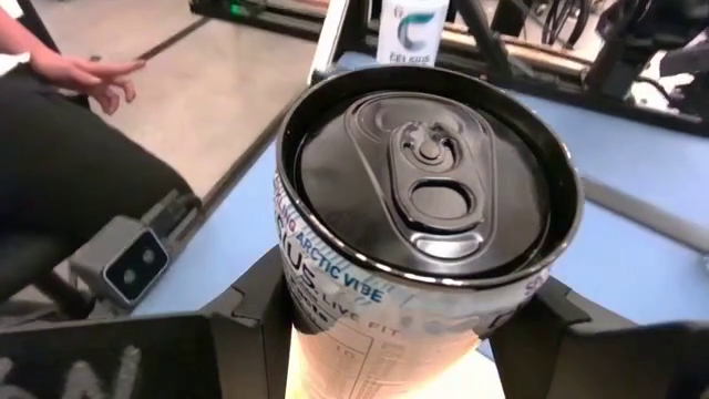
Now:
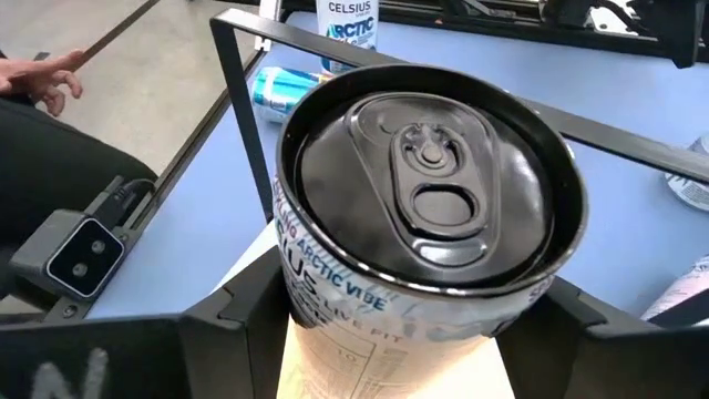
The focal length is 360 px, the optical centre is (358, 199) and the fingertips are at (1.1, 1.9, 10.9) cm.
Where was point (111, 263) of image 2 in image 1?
[156, 272]
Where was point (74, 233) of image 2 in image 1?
[133, 240]
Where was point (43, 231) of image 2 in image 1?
[105, 235]
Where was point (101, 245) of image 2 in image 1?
[151, 254]
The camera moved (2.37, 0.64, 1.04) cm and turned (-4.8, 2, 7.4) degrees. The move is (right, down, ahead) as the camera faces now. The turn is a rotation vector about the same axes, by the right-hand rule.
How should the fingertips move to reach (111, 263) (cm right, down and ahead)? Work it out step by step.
Match in image 1: (156, 272)
Lens distortion: small
Corrected for the turn = (156, 272) rotated by (4.8, -2, -7.4) degrees = (152, 268)
Shift in x = 152 - 111 = 41 px
Pixels from centre = 152 - 358 = -206 px
Depth = (focal length * move right - pixels from centre * move ahead) / shift = (360 * 2.37 - (-206) * 1.04) / 41 = (853.2 - (-214.24)) / 41 = 1067.44 / 41 = 26.0 cm
Right of the camera: about -18.1 cm
Down from the camera: about 4.7 cm
Offset = (right, down, depth) - fingertips = (-18.1, 4.7, 26.0) - (1.1, 1.9, 10.9) = (-19.2, 2.8, 15.1) cm
Between the fingers? no
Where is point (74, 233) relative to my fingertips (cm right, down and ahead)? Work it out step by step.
Match in image 1: (133, 240)
Lens distortion: small
Corrected for the turn = (133, 240) rotated by (4.8, -2, -7.4) degrees = (123, 240)
Shift in x = 123 - 74 = 49 px
Pixels from centre = 123 - 358 = -235 px
Depth = (focal length * move right - pixels from centre * move ahead) / shift = (360 * 2.37 - (-235) * 1.04) / 49 = (853.2 - (-244.4)) / 49 = 1097.6 / 49 = 22.4 cm
Right of the camera: about -18.0 cm
Down from the camera: about 2.1 cm
Offset = (right, down, depth) - fingertips = (-18.0, 2.1, 22.4) - (1.1, 1.9, 10.9) = (-19.1, 0.2, 11.5) cm
Between the fingers? no
